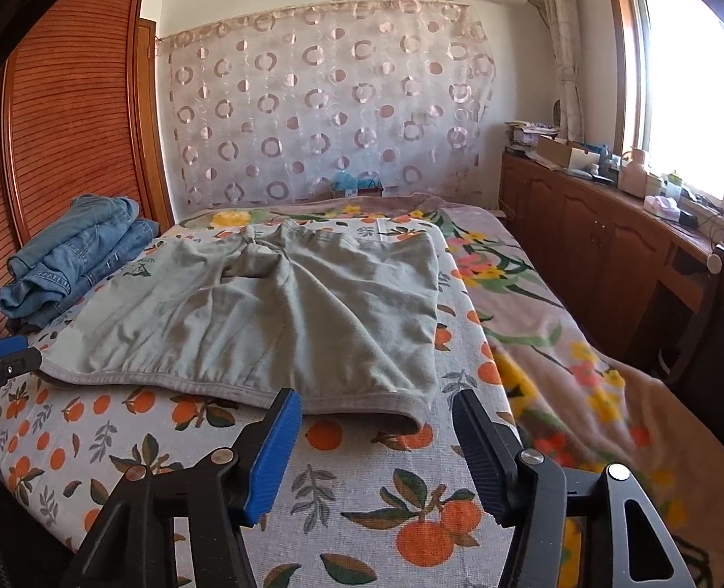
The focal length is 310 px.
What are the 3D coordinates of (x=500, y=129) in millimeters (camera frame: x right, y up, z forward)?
(915, 1140, 1824)

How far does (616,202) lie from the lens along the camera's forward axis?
0.953 metres

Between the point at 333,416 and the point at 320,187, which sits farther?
the point at 320,187

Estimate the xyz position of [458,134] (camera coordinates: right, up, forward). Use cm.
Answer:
(61.4, 105.7, 183.9)

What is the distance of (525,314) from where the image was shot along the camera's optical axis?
65.9 centimetres

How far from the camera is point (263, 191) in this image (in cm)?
207.6

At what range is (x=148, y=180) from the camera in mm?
1157

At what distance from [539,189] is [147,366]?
1876 mm

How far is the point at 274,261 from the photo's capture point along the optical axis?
313 millimetres

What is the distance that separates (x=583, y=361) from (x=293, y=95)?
2.095 m

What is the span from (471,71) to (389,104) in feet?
1.988

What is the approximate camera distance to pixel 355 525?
115mm

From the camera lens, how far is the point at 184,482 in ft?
0.215

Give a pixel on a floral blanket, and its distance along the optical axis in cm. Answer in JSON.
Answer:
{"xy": [557, 336], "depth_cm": 57.9}

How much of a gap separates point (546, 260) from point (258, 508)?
5.939 ft

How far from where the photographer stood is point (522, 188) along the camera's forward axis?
5.601 ft

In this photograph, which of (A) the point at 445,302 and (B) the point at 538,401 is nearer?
(A) the point at 445,302

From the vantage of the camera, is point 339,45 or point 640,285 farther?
point 339,45
